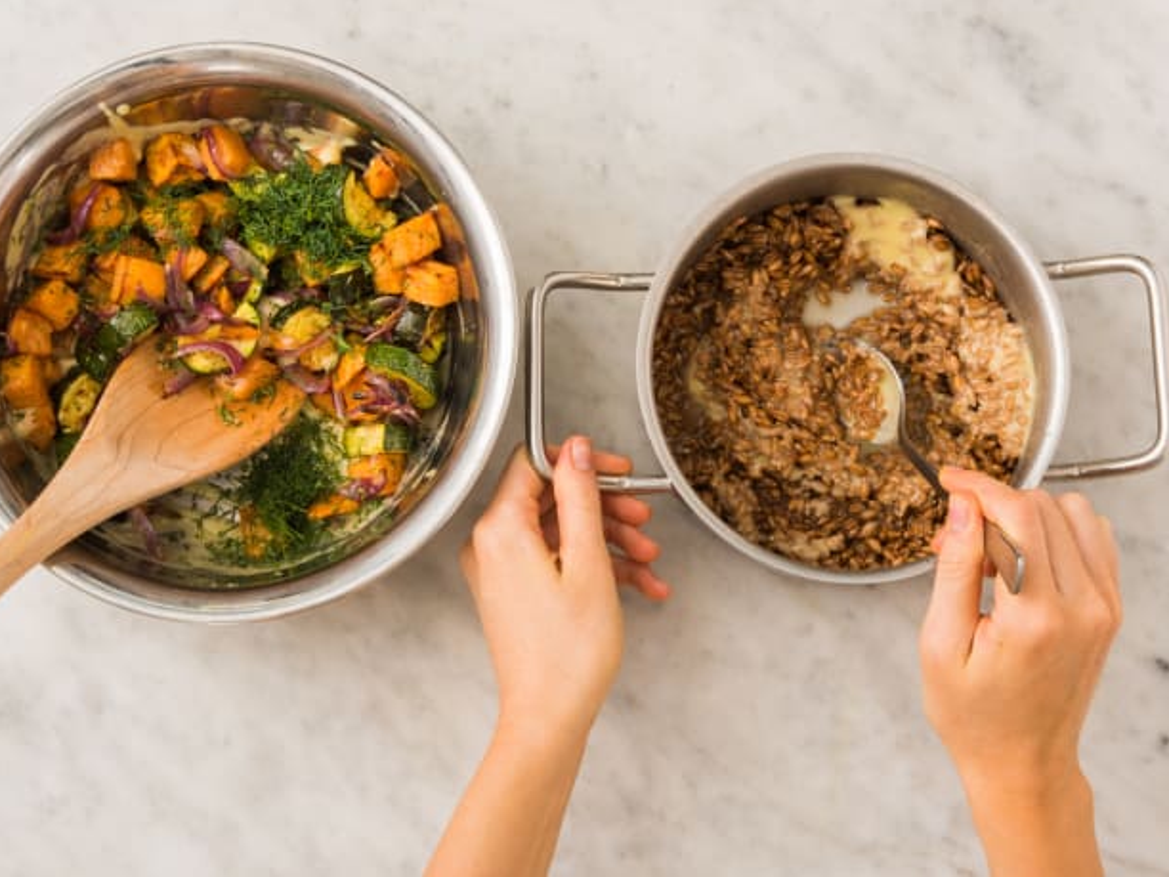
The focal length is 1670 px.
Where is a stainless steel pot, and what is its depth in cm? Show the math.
Position in the image: (975, 241)
Edge pixels: (528, 327), (1164, 321)
Size in the image = sqrt((1164 - 528)^2 + (327 - 321)^2) = 636 px
True size ≈ 30.2 cm
Distance = focal length * true size / size in the image = 1670 * 30.2 / 636 = 79.3 cm
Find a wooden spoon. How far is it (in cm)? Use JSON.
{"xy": [85, 499], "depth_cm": 75.1}
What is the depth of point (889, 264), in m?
0.84
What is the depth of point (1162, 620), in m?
0.89
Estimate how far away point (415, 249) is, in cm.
80.3
